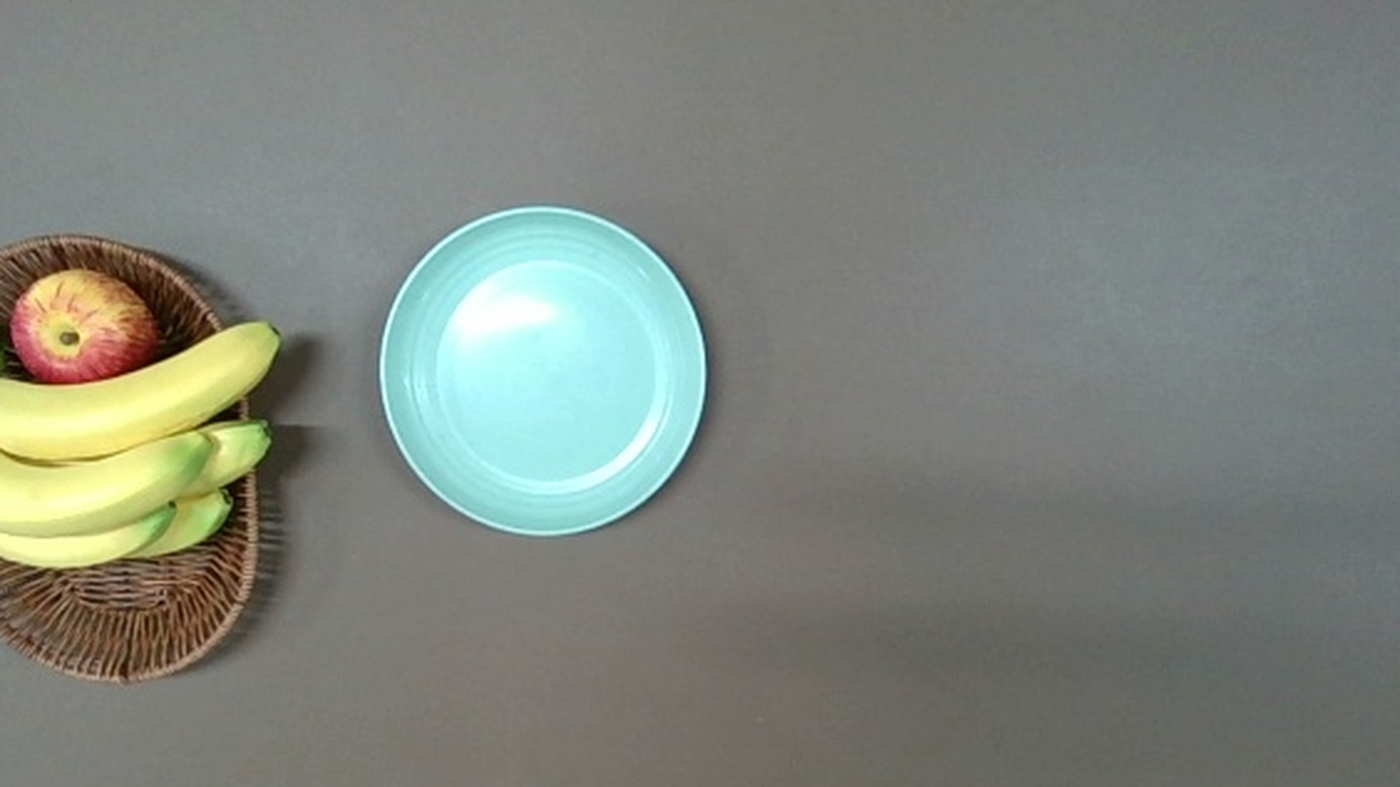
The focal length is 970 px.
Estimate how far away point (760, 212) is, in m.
0.589
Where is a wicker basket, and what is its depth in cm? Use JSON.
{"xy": [112, 629], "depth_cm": 63.2}
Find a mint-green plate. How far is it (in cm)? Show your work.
Location: (544, 371)
Edge pixels: (543, 207), (543, 535)
Apparent span = 535 - 207 = 328 px
Real span ~ 19.8 cm
Distance = focal length * real span / apparent span = 970 * 19.8 / 328 = 58.6 cm
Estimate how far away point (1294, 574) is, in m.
0.618
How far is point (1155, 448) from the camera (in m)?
0.607
